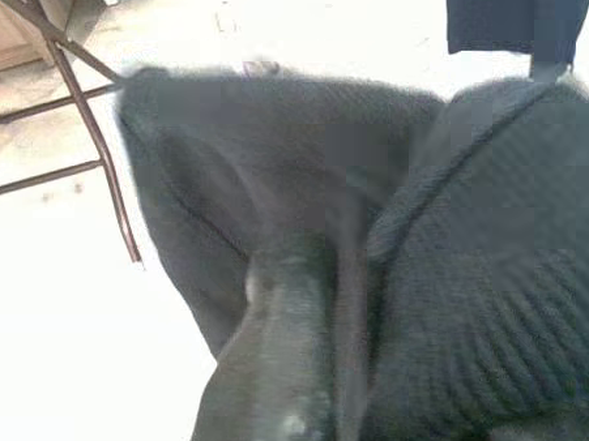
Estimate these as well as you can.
Depth comparison of point 140,346 and point 546,429: the farther is point 140,346.
For point 429,221 versus point 86,212, closer to the camera is point 429,221.
When point 55,403 and point 517,299 are compared by camera distance, the farther is point 55,403.
